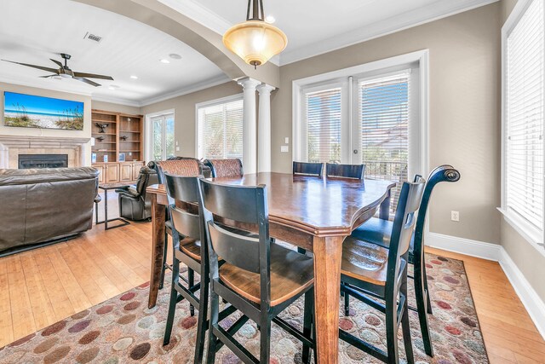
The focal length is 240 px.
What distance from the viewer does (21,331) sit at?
1.46 meters

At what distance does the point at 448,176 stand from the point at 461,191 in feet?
6.47

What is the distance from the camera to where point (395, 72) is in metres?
3.03

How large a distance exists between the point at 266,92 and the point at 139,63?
2519 mm

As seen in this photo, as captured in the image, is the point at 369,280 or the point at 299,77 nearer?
the point at 369,280

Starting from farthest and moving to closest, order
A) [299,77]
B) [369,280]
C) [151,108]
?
[151,108] > [299,77] > [369,280]

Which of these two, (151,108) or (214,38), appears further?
(151,108)

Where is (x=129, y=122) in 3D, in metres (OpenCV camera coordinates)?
(-4.59, -1.92, 7.80)

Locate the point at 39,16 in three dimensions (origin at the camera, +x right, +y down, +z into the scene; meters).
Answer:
(-2.91, -2.06, 3.03)

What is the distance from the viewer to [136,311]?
5.37 ft

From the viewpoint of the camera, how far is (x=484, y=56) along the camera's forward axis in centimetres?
245

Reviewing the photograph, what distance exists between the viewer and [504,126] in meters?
2.29

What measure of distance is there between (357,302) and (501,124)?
87.7 inches

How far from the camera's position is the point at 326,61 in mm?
3570

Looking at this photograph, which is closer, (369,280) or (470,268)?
(369,280)

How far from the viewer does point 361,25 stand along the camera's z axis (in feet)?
10.2

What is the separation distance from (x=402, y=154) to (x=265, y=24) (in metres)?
2.33

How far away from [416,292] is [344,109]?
2.74m

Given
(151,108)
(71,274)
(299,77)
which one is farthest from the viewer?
(151,108)

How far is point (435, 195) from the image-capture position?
279 cm

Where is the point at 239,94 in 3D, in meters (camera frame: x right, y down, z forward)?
(-0.65, -1.75, 4.84)

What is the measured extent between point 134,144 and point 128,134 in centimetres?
36

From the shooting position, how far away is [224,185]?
81 centimetres
